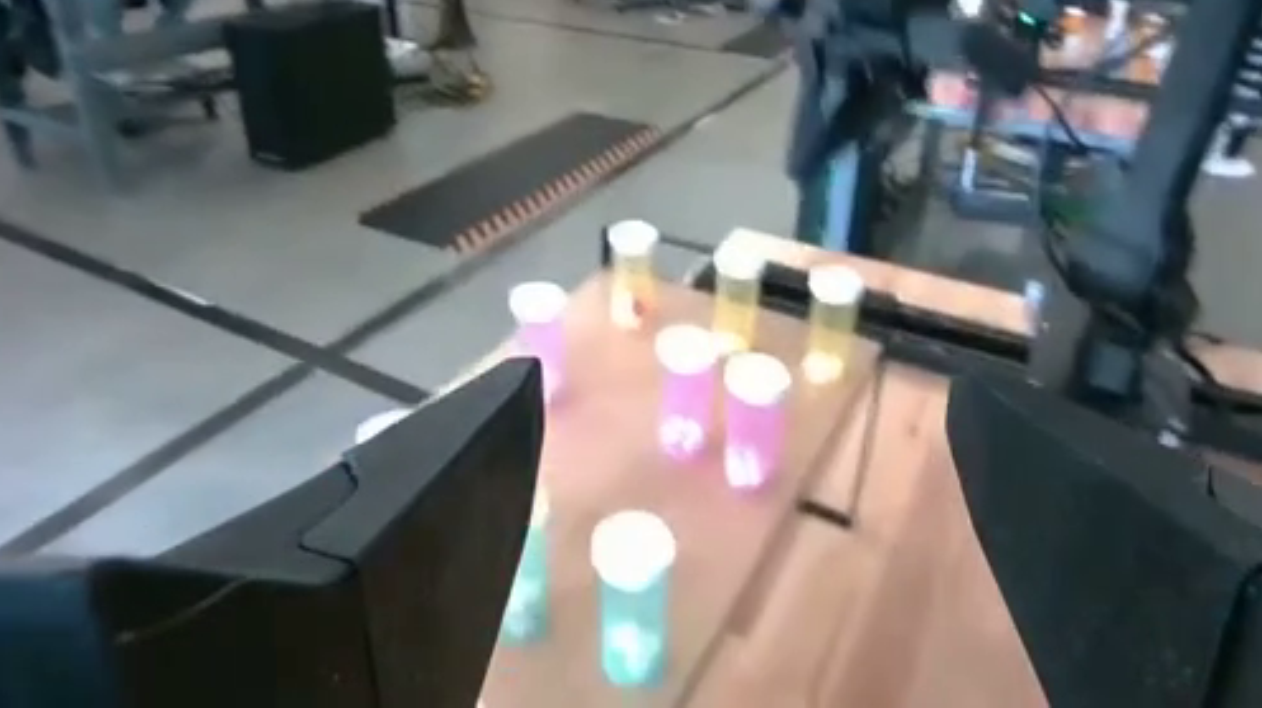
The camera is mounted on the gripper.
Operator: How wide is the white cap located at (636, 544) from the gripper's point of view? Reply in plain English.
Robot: Probably around 0.027 m.
